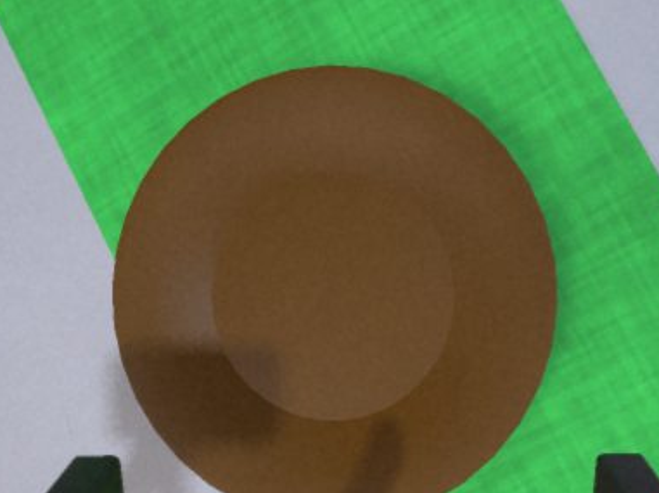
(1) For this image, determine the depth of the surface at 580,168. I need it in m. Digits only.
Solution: 0.289
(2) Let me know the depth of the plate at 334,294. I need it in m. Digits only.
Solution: 0.307
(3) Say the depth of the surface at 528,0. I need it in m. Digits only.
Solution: 0.298
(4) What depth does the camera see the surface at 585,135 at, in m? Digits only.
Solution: 0.289
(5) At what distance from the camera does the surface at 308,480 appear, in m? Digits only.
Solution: 0.295
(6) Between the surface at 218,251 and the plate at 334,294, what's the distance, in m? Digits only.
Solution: 0.055
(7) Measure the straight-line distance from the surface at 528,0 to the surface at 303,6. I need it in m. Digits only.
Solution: 0.094
